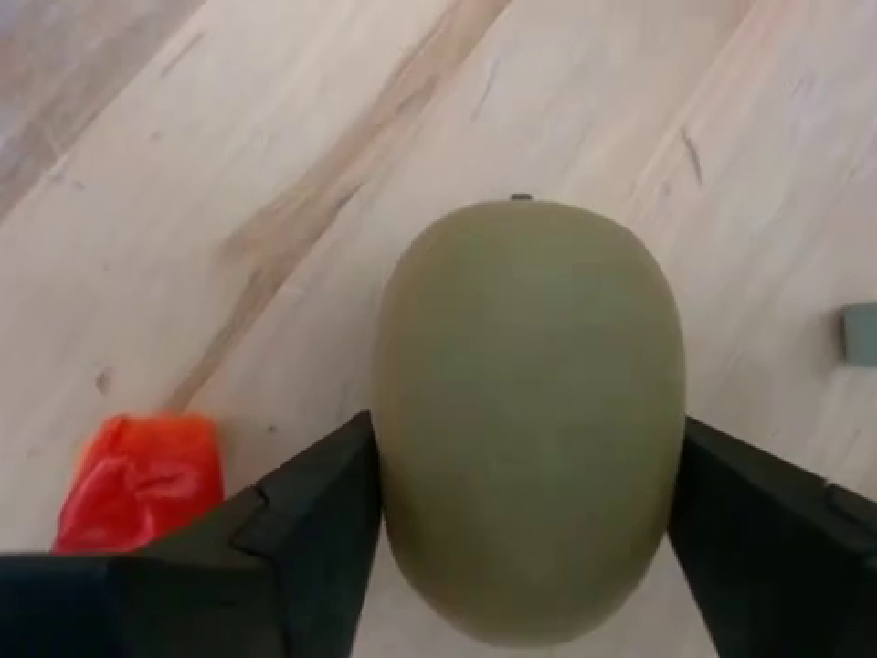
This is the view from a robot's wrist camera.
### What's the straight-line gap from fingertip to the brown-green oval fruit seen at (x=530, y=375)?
1.2 inches

